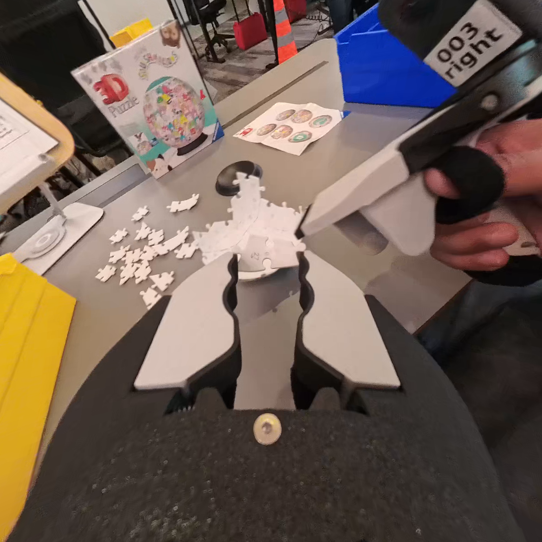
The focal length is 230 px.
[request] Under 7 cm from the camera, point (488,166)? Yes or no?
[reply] no
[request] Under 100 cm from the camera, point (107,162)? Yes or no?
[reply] no
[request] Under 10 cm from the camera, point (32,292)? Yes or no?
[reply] no
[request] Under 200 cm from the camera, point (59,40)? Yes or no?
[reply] yes
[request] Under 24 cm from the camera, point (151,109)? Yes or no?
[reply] no
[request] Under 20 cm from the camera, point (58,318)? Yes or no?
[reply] no
